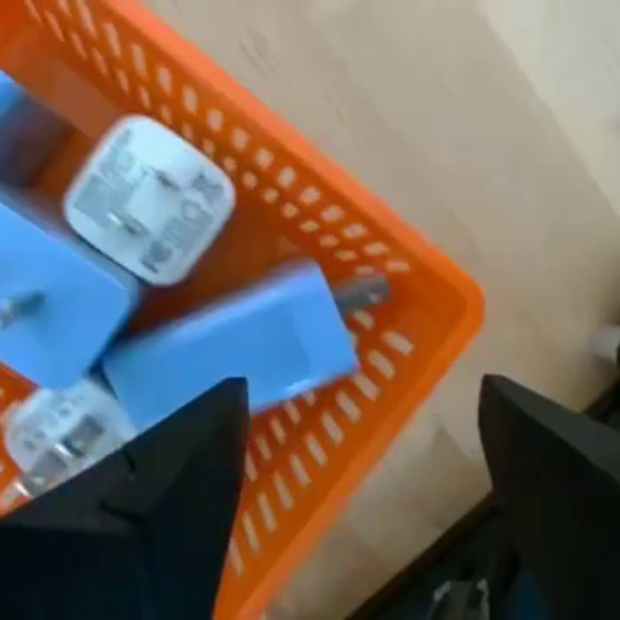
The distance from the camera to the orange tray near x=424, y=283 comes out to 0.132 m.
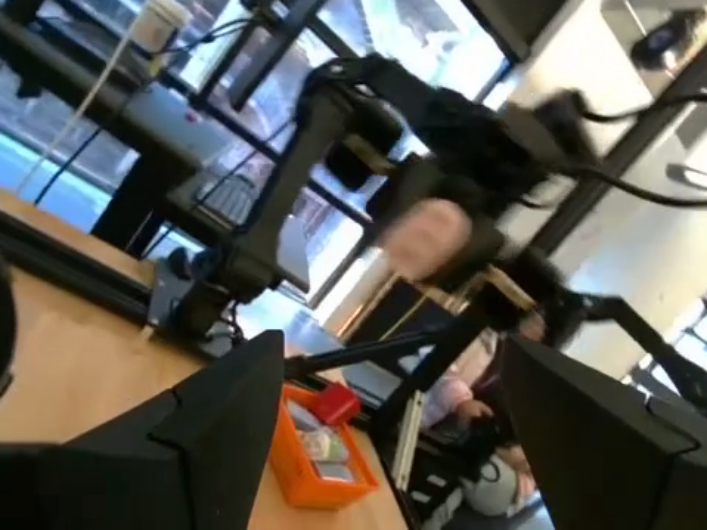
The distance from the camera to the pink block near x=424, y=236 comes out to 0.258 m.
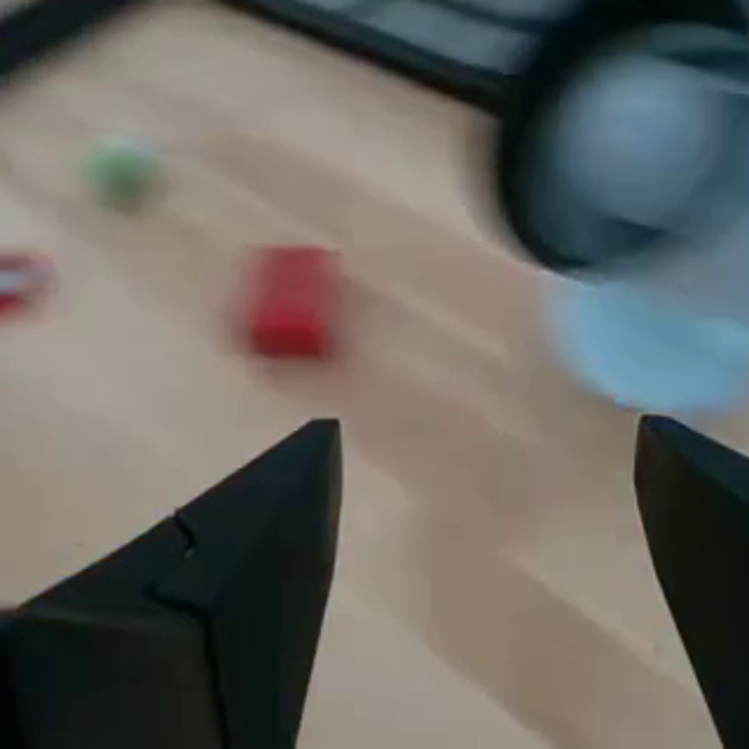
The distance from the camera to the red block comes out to 0.392 m.
